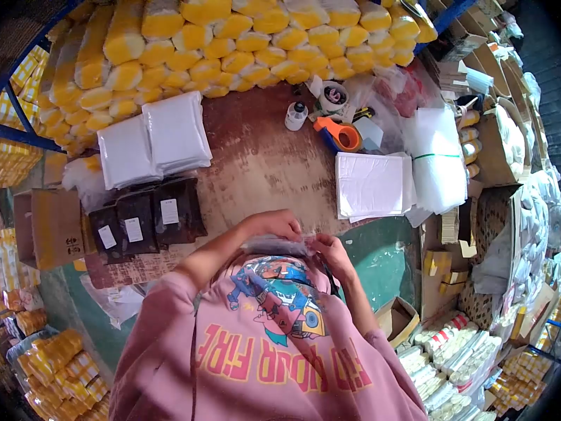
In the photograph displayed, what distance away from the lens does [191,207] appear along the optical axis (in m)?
0.597

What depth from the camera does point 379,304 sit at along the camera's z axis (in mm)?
1446

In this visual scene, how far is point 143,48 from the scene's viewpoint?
0.945 feet

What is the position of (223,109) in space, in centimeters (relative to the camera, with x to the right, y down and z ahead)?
(-19.2, -34.3, 65.8)

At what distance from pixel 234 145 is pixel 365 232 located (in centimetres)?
111.9

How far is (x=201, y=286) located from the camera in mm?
335

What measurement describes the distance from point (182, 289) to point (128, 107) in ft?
1.699

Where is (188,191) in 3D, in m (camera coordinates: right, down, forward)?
(-0.273, -0.055, 0.598)

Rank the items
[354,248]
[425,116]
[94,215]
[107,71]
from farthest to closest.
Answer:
[354,248], [425,116], [94,215], [107,71]

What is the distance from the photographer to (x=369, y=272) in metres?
1.449

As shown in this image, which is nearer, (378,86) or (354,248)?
(378,86)

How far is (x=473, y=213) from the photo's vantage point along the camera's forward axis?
114.1cm

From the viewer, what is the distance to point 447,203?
611 millimetres

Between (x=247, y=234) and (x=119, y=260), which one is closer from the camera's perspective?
(x=247, y=234)

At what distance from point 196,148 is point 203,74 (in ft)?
0.720

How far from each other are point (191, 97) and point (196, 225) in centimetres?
37.4

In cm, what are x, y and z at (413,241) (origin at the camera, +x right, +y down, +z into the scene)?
(100.6, 23.6, 140.3)

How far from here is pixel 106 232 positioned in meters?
0.513

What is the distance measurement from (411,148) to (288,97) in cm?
48.1

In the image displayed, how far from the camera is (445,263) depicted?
132.7 cm

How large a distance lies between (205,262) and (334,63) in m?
0.684

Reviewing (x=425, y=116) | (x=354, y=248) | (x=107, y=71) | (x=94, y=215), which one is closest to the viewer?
(x=107, y=71)
